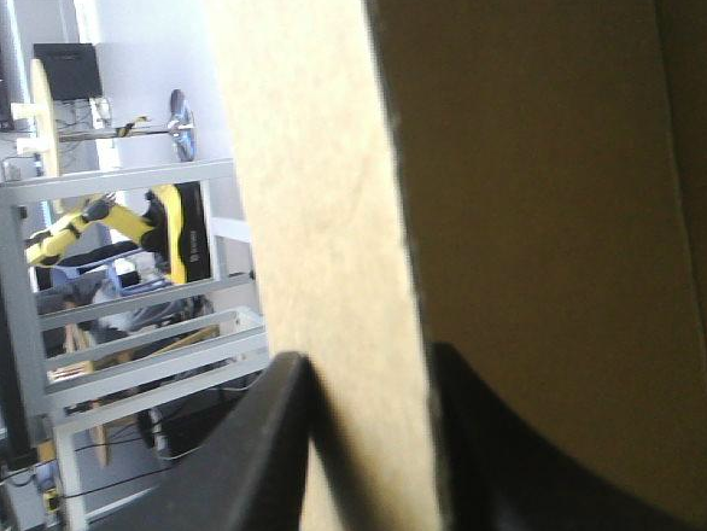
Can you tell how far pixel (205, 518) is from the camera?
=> 0.2 ft
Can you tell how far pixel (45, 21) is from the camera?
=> 13.8 ft
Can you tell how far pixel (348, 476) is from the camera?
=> 0.3 ft
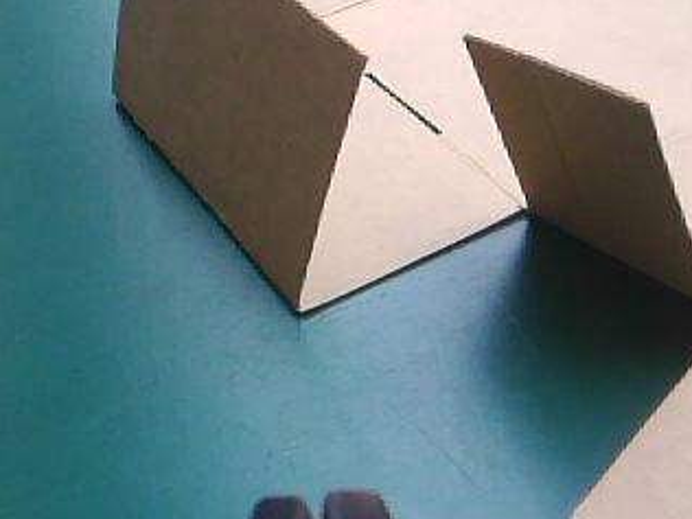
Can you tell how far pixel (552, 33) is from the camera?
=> 1.7 ft
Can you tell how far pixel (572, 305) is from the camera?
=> 1.2 ft
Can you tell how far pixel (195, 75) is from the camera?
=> 1.4 ft
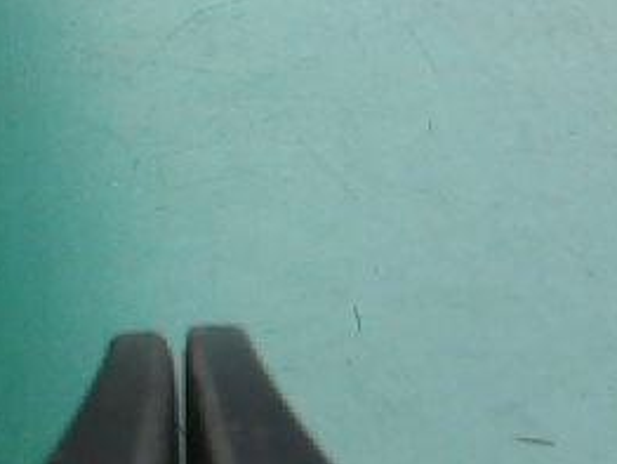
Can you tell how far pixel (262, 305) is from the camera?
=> 1.0 ft
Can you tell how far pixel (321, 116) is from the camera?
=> 1.1 ft
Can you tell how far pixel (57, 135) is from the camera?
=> 1.1 ft
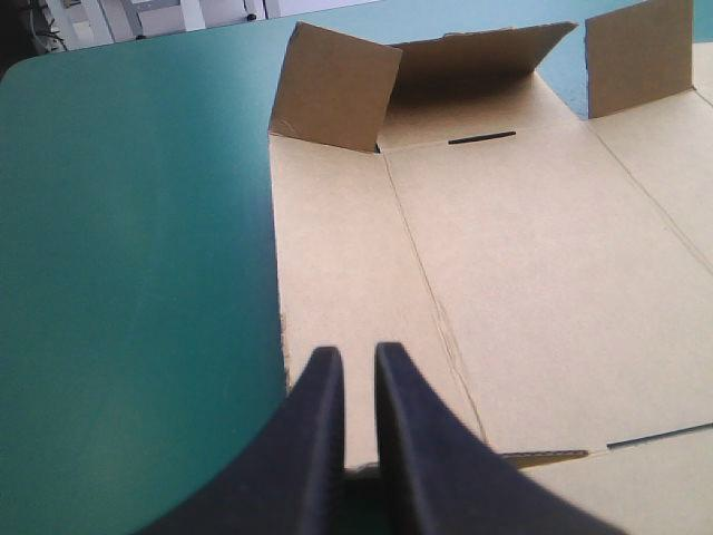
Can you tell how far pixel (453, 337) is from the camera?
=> 1.1 ft
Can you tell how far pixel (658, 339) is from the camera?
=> 1.0 ft
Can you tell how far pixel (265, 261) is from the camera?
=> 1.2 ft
